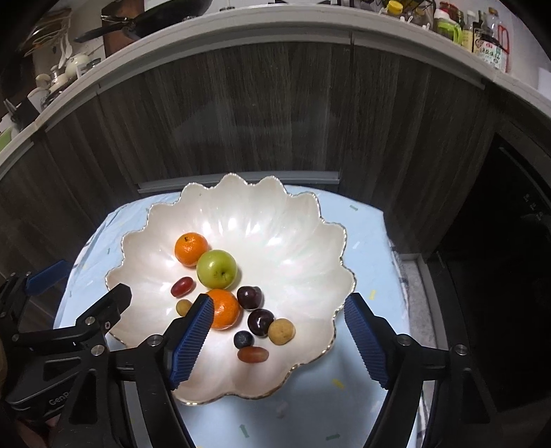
<question>please estimate depth for the surface at (463, 281)
Report lengths in cm.</question>
<answer>about 45.4 cm</answer>
<question>Where in the image do you see a cloth-covered table, and how far from the camera (in cm)? Write "N/A" for anything that's not in the picture.</question>
<answer>(366, 242), 28.8 cm</answer>
<question>Where in the image can you see a green apple? Write "N/A" for anything that's not in the picture.</question>
<answer>(216, 269)</answer>
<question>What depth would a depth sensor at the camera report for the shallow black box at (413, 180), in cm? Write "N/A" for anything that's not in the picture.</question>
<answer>N/A</answer>
<question>Give me the depth of the surface at (333, 378). Report lengths in cm.</question>
<answer>about 17.8 cm</answer>
<question>Estimate the distance from the camera to the white scalloped bowl at (275, 221). Report lengths in cm. Write "N/A" for anything that's not in the picture.</question>
<answer>about 29.9 cm</answer>
